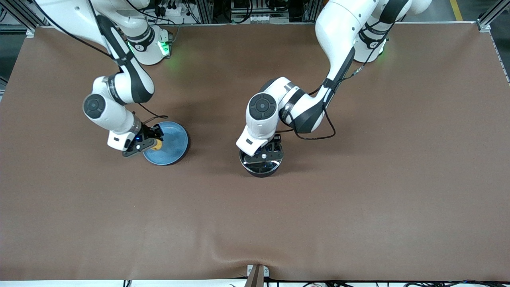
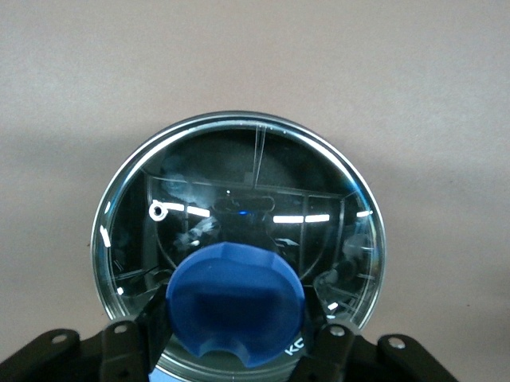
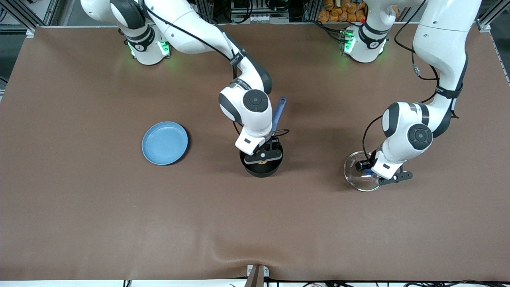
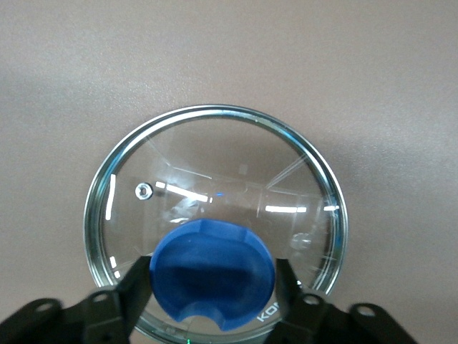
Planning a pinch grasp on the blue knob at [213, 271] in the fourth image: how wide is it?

Close to 6.0 centimeters.

